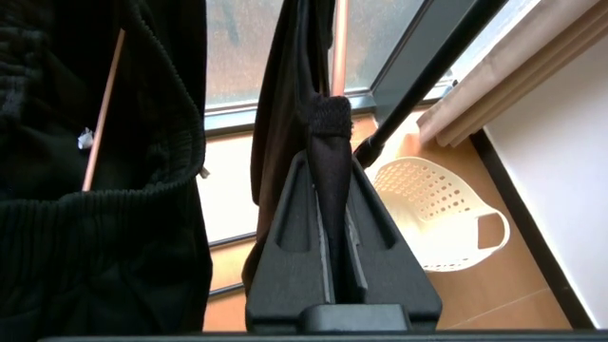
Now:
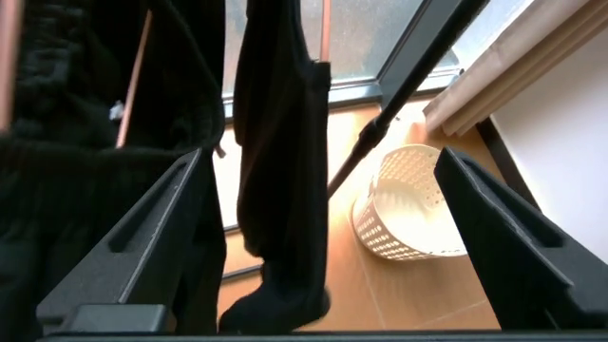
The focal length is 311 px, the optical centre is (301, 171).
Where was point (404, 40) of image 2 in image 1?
[397, 51]
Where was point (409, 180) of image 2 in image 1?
[404, 193]
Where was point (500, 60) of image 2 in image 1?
[493, 72]
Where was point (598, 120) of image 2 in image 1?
[591, 132]
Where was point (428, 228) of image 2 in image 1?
[423, 241]
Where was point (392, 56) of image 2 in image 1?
[386, 67]
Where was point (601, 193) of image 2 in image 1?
[596, 206]
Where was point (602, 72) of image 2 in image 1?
[594, 85]
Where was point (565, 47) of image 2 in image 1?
[558, 61]
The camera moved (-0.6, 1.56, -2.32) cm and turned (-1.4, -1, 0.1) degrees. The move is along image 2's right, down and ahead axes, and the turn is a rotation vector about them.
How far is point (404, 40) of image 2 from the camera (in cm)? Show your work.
Same point in image 1: (397, 51)
Lens distortion: small
With the camera's turn undone = (397, 51) rotated by (1.4, 1, -0.1) degrees = (404, 41)
Parallax in y = 41 − 40 = 1 px, too small to triangulate
Depth by eye ≈ 124.3 cm
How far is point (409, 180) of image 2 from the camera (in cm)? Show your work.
Same point in image 1: (404, 193)
Lens distortion: small
With the camera's turn undone = (404, 193) rotated by (1.4, 1, -0.1) degrees = (410, 185)
Parallax in y = 185 − 180 = 5 px, too small to triangulate
Depth by eye ≈ 123.6 cm
